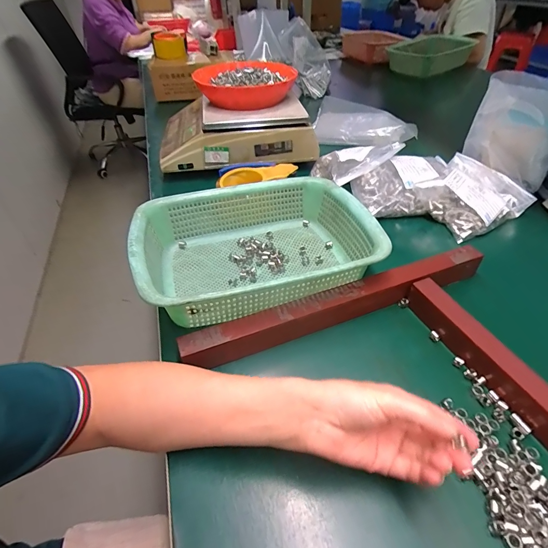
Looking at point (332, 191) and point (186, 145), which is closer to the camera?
point (332, 191)

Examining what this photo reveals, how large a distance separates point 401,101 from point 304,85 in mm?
583

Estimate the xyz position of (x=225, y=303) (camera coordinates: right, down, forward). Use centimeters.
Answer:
(-5.2, 3.2, 35.7)

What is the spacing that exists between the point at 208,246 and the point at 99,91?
2023 mm

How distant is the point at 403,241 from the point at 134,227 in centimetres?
42.8

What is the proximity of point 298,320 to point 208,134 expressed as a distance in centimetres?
44.4

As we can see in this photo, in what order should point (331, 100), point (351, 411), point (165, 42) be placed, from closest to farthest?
1. point (351, 411)
2. point (331, 100)
3. point (165, 42)

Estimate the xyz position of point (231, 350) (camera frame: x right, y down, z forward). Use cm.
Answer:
(-4.5, 8.0, 35.2)

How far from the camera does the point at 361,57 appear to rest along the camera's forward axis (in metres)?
1.441

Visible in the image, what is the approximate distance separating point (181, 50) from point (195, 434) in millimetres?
1123

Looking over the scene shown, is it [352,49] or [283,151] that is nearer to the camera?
[283,151]

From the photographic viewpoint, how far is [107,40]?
211.3 cm

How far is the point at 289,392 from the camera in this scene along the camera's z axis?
0.859 feet

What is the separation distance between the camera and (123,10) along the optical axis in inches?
83.16

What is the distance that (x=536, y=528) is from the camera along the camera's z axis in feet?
0.800

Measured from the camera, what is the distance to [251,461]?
29.0 centimetres

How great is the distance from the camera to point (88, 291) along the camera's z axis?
1695mm

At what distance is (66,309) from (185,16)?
2.055 m

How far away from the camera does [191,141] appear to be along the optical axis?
63.6 cm

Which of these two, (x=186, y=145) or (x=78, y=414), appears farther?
(x=186, y=145)

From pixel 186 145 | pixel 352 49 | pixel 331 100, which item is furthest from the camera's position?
pixel 352 49

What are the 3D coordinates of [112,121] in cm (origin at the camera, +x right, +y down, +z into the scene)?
(-109.7, -103.7, 226.6)

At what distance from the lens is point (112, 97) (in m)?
1.998
